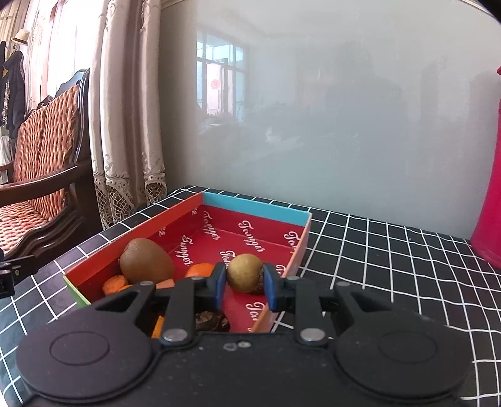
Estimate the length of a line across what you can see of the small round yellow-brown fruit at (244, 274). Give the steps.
Actual size ≈ 2.3 cm
Edge pixels: (244, 293), (246, 253)
Size in pixels = √((246 − 244)² + (293 − 253)²) = 40 px
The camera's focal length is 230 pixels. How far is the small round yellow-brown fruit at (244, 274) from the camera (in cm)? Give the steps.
Distance from the camera = focal length × actual size ÷ size in pixels = 230 × 2.3 ÷ 40 = 13.2 cm
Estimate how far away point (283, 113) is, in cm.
43.9
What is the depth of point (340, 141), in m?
0.41
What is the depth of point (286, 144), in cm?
46.1
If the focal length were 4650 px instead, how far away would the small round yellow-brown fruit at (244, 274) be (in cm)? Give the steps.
Distance from the camera = focal length × actual size ÷ size in pixels = 4650 × 2.3 ÷ 40 = 267.4 cm
